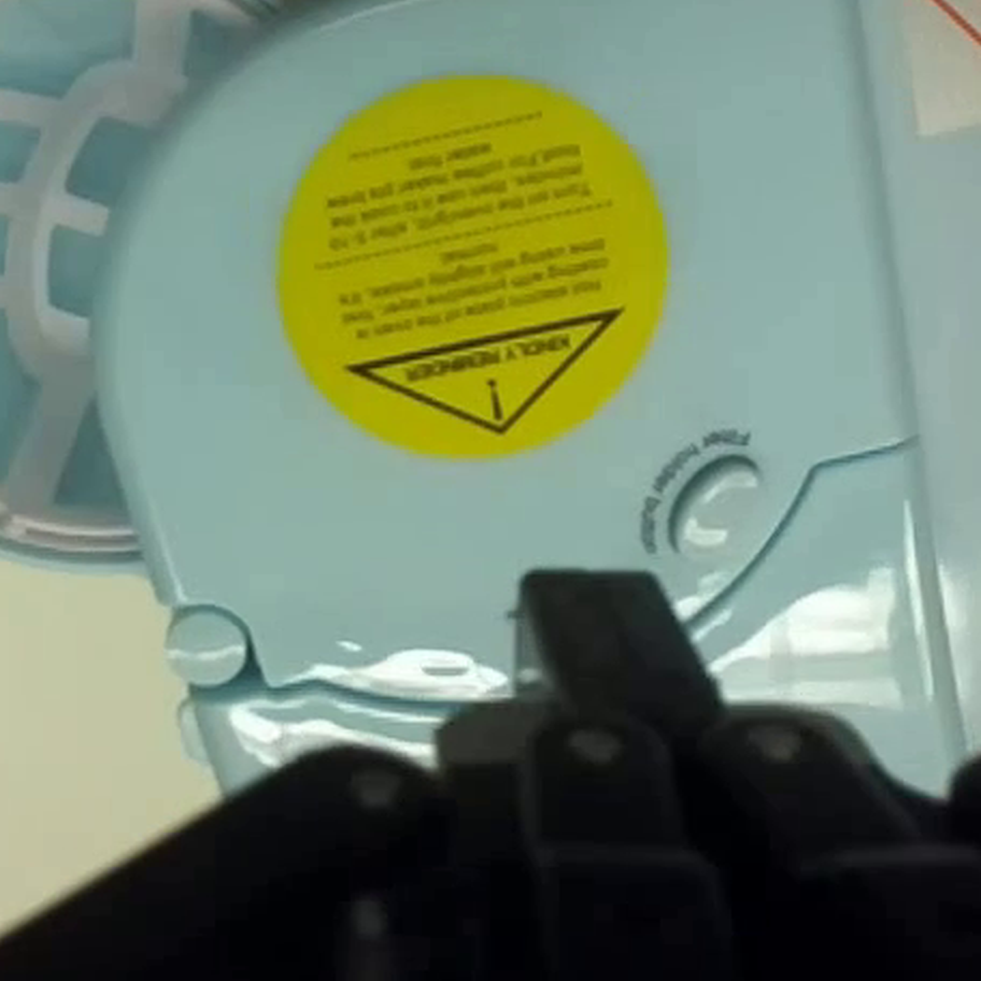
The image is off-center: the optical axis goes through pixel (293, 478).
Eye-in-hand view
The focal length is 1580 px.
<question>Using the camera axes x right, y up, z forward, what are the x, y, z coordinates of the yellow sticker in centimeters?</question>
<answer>(3.1, 3.6, 26.4)</answer>
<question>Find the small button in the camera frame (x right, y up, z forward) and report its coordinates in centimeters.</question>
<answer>(7.5, -0.6, 27.6)</answer>
